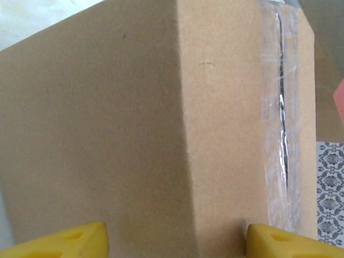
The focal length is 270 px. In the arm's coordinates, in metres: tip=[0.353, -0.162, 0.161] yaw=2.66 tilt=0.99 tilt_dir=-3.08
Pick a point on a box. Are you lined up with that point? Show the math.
Box: at (165, 108)
Spot straight below the gripper: (176, 236)
Error right in the image ≈ -0.020 m
Error up in the image ≈ 0.041 m
Image right, in the arm's axes = (cos(yaw), sin(yaw)) = (cos(2.66), sin(2.66)) = (-0.886, 0.463)
Image up, in the arm's axes = (-sin(yaw), cos(yaw)) = (-0.463, -0.886)
Move = error right × image right + error up × image up = -0.020 × (-0.886, 0.463) + 0.041 × (-0.463, -0.886) = (-0.001, -0.046) m
New position = tip + move = (0.353, -0.162) + (-0.001, -0.046) = (0.352, -0.208) m
Distance to move = √((-0.001)² + (-0.046)²) = 0.046 m
Lined up (within 0.02 m)? 0.046 ≥ 0.02, so no
